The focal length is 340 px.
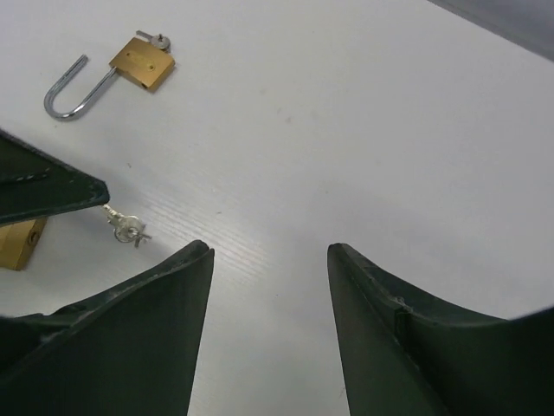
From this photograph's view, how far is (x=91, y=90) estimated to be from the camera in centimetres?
37.3

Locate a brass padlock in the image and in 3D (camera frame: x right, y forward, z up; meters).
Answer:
[144, 62], at (-0.144, 0.373, 0.157)

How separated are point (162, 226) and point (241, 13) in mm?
283

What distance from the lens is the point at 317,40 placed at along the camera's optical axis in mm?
422

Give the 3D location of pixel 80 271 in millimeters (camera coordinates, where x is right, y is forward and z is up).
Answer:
(-185, 319, -63)

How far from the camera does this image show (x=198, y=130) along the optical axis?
14.66 inches

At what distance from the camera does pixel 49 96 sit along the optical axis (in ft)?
1.187

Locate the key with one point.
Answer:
[129,228]

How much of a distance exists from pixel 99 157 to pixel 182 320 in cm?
30.9

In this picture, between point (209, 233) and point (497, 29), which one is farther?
point (497, 29)

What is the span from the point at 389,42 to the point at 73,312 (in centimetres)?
47.0

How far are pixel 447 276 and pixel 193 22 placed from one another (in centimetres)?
41.4

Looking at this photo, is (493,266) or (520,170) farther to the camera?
(520,170)

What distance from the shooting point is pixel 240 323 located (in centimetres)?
32.1

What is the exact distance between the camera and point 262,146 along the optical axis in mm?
375

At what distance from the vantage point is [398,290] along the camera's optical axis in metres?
0.089

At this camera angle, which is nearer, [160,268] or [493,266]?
[160,268]

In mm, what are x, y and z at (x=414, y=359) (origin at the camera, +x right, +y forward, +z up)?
(26, 63, -29)

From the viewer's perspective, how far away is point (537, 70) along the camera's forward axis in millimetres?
444
